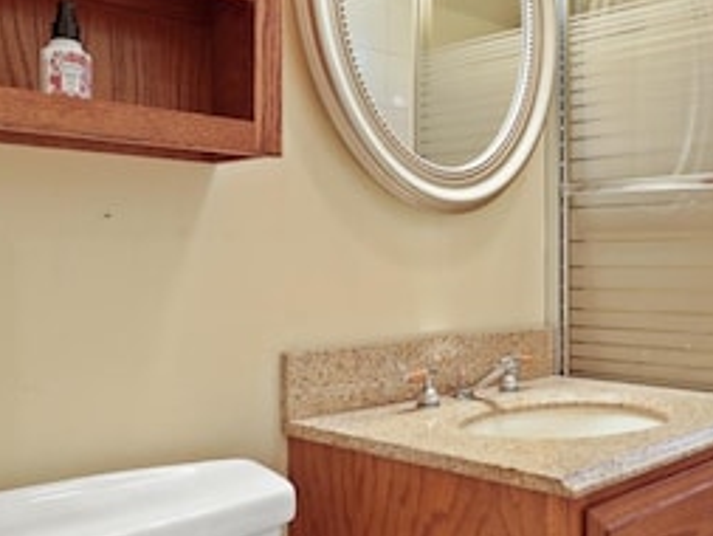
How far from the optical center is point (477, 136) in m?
1.62

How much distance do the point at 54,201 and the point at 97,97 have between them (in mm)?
147

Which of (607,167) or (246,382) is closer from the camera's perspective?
(246,382)

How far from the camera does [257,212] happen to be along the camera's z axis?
1338 mm

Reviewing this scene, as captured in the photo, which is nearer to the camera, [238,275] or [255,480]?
[255,480]

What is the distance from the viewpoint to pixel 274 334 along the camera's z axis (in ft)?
4.43

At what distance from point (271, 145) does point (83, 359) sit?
1.23 ft

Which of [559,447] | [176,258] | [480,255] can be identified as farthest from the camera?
[480,255]

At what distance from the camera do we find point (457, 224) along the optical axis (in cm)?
161

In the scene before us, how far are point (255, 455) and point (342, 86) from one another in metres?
0.61

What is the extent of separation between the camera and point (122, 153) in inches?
46.4

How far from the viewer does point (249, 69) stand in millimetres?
1153

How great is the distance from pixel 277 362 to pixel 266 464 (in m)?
0.16

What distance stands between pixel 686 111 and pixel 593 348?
573 mm

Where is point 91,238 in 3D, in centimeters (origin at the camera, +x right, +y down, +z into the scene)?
(-33, -4, 119)

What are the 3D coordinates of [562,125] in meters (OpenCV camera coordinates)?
(0.48, -0.33, 1.82)

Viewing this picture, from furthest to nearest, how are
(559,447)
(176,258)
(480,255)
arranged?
(480,255) → (176,258) → (559,447)

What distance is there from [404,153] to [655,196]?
0.61m

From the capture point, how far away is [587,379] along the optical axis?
1.74m

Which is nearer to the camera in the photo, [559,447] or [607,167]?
[559,447]

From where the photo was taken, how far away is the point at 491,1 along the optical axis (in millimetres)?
1653

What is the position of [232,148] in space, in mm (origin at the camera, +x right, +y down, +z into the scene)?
(-149, -158, 1126)

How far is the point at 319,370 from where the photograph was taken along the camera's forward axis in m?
1.37
